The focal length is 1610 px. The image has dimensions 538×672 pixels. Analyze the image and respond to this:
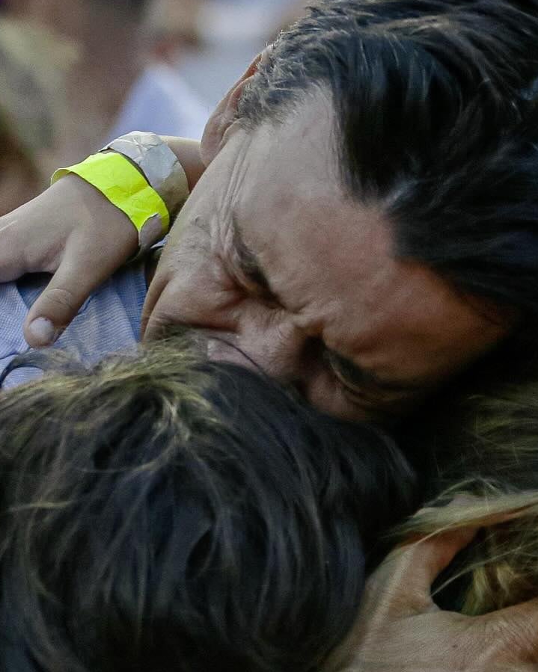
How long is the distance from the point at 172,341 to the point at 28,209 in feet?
1.39

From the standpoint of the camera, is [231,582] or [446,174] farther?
[446,174]

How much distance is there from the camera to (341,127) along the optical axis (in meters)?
1.80

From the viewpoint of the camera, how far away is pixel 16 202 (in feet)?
12.7

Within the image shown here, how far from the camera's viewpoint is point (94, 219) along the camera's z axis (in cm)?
211

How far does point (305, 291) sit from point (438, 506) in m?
0.29

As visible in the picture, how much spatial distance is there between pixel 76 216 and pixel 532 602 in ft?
2.68

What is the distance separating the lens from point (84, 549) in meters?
1.48

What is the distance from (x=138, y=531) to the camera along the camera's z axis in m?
1.47

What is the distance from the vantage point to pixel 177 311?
188 centimetres

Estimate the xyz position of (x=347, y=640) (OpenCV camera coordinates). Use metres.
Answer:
(0.08, 0.31, 1.64)

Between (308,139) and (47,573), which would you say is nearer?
(47,573)

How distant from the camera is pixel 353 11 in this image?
1.85m

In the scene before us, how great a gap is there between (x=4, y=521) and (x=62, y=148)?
254 centimetres

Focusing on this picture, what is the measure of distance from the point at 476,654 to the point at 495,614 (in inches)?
2.1

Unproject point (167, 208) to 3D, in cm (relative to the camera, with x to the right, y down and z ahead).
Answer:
(-14, -17, 223)

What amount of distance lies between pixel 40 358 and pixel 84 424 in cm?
25

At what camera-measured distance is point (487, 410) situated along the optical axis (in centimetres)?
180

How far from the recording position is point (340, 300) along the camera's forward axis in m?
1.80

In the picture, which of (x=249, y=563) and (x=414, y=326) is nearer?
(x=249, y=563)

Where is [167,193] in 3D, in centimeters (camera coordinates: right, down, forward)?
(-14, -20, 226)
